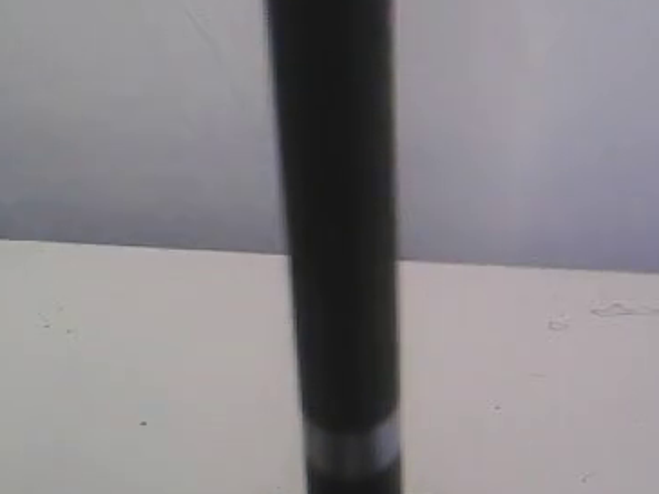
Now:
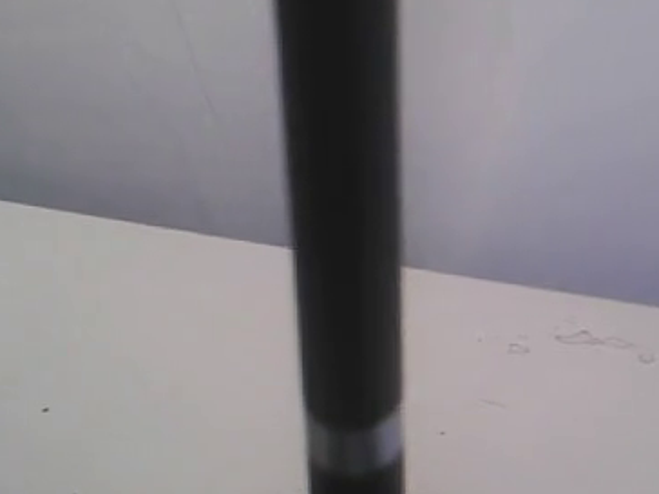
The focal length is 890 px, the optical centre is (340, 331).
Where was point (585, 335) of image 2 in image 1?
[619, 307]
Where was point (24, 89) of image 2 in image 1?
[84, 139]
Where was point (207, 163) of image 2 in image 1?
[256, 188]
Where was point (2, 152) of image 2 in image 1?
[68, 198]
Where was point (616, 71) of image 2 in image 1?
[622, 65]
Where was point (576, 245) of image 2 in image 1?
[604, 225]
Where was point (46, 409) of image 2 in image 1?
[142, 424]
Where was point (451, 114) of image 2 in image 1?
[475, 120]
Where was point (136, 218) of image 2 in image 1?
[195, 244]
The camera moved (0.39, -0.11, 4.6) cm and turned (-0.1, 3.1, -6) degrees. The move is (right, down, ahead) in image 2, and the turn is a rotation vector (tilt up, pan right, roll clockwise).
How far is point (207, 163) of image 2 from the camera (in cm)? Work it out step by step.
In image 1: (256, 188)
Lens distortion: small
Corrected for the turn = (256, 188) rotated by (0.1, -3.1, 6) degrees = (223, 175)
Disparity in x = 223 − 207 = 16 px
Pixels from centre = 223 − 340 = -117 px
Depth = (focal length × move right − pixels from centre × move ahead) / disparity = (890 × 0.39 − (-117) × 4.6) / 16 = (347.1 − (-538.2)) / 16 = 885.3 / 16 = 55.3 cm
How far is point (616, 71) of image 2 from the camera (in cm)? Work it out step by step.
In image 1: (622, 65)
Lens distortion: small
Corrected for the turn = (622, 65) rotated by (0.1, -3.1, 6) degrees = (596, 96)
Disparity in y = 96 − 71 = 25 px
Pixels from centre = 96 − 331 = -235 px
Depth = (focal length × move down − pixels from centre × move ahead) / disparity = (890 × (-0.11) − (-235) × 4.6) / 25 = (-97.9 − (-1081)) / 25 = 983.1 / 25 = 39.3 cm
